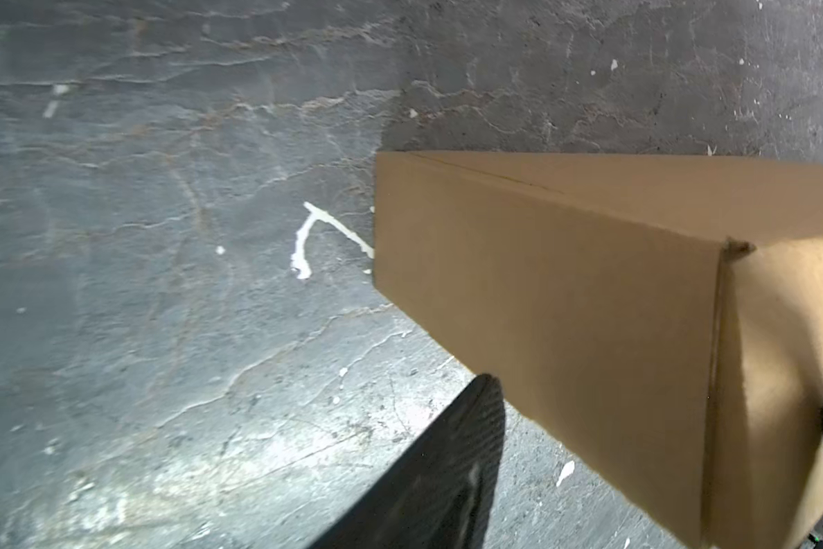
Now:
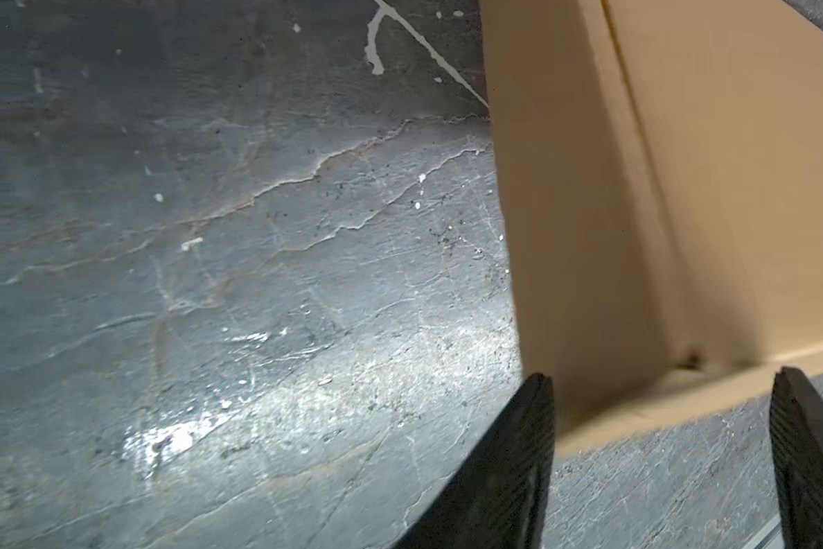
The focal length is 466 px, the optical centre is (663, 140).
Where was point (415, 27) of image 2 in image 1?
[347, 225]
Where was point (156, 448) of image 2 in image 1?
out of view
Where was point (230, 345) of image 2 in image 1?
out of view
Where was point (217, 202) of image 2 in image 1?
[115, 441]
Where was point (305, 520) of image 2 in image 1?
out of view
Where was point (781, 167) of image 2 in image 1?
hidden
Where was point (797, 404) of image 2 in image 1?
on the gripper
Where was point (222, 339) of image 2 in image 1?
out of view
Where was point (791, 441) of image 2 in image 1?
on the gripper
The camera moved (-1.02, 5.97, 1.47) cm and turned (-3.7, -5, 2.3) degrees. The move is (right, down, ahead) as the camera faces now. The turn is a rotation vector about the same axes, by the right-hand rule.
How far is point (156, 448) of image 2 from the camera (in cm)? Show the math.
Match in image 1: out of view, so can't triangulate
Depth ≈ 13.0 cm
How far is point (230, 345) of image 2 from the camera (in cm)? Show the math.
Match in image 1: out of view, so can't triangulate
Depth ≈ 13.9 cm
